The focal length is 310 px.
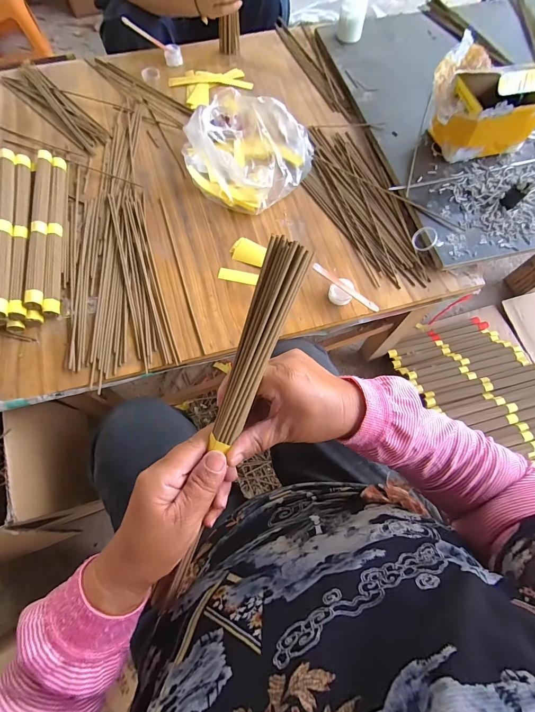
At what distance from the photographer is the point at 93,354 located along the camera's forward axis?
455 mm

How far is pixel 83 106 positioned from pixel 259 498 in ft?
2.694

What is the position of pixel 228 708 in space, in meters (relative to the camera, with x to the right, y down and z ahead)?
(-0.021, 0.189, 0.166)

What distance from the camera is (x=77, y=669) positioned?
0.647 ft

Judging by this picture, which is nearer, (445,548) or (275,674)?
(275,674)

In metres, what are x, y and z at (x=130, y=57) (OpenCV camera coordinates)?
(-0.307, -0.669, 0.695)

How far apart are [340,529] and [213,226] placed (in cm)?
49.4

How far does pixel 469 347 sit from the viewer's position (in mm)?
883

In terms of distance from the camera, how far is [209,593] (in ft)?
0.787

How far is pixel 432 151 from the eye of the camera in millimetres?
588

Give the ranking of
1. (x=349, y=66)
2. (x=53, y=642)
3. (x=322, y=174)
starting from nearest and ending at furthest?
(x=53, y=642) < (x=322, y=174) < (x=349, y=66)

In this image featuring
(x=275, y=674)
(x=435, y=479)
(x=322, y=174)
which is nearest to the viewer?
(x=275, y=674)

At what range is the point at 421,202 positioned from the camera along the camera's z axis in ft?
1.762

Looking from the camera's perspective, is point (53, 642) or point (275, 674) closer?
point (275, 674)

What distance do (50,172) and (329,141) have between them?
0.519 meters

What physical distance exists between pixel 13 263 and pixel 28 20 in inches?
63.05

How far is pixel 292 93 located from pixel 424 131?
0.289 meters

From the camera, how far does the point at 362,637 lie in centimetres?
17.9

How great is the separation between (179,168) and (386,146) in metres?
0.396

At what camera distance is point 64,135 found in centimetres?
61.0

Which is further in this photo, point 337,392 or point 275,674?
point 337,392

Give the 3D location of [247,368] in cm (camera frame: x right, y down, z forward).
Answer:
(-1.4, 0.9, 21.8)

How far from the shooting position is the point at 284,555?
251 mm
